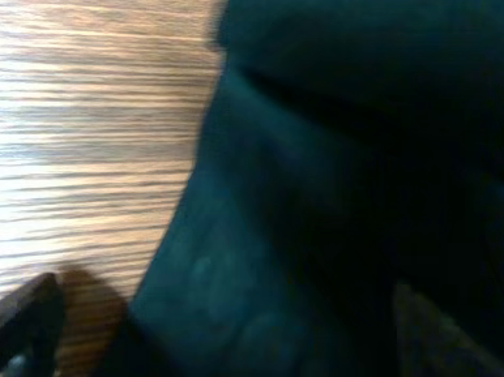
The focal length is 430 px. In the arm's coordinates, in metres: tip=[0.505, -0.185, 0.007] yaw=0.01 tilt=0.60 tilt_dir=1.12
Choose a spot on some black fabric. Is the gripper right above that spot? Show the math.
Black fabric: pixel (422, 145)
Where the gripper would land: (215, 283)
Error right in the picture: about 0.056 m
Error up in the picture: about 0.035 m
Picture right, in the arm's axes = (cos(yaw), sin(yaw)) = (cos(0.01), sin(0.01)) = (1.000, 0.010)
Picture up, in the arm's axes = (-sin(yaw), cos(yaw)) = (-0.010, 1.000)
Move = error right * picture right + error up * picture up = 0.056 * (1.000, 0.010) + 0.035 * (-0.010, 1.000) = (0.056, 0.036) m
Goal = tip + move = (0.505, -0.185) + (0.056, 0.036) = (0.561, -0.149) m
Length of the move = sqrt(0.056^2 + 0.036^2) = 0.067 m
Lined up (within 0.02 m)? 0.067 >= 0.02, so no
